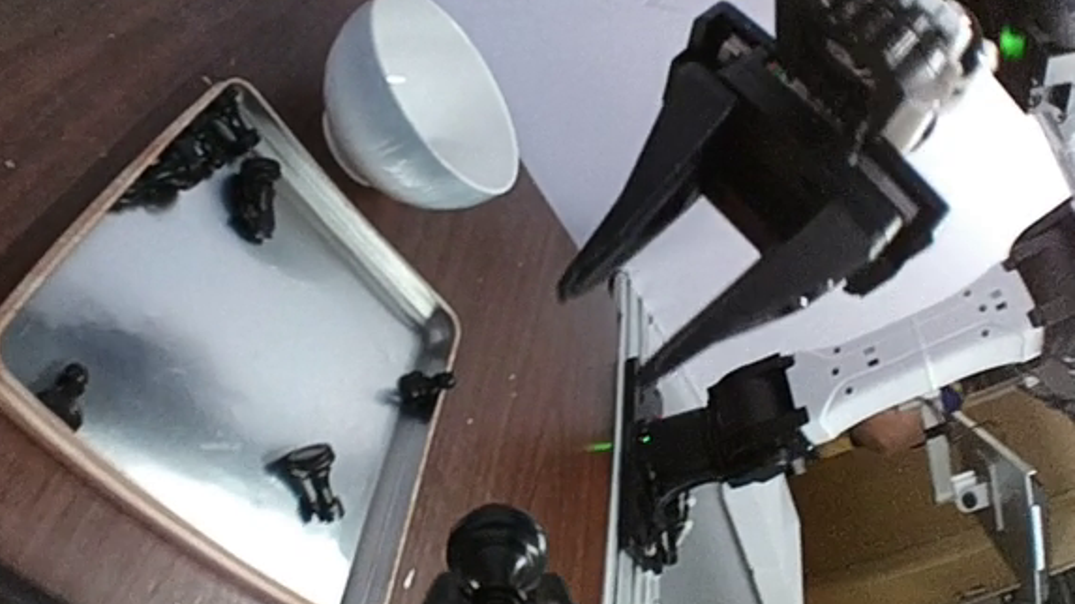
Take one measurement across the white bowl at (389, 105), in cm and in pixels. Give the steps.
Actual size ~ 10.3 cm
Edge pixels: (359, 8), (458, 206)
Size in pixels = sqrt((458 - 359)**2 + (206 - 8)**2) = 221 px
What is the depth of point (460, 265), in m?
0.38
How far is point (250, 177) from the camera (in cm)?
23.9
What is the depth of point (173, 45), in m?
0.24
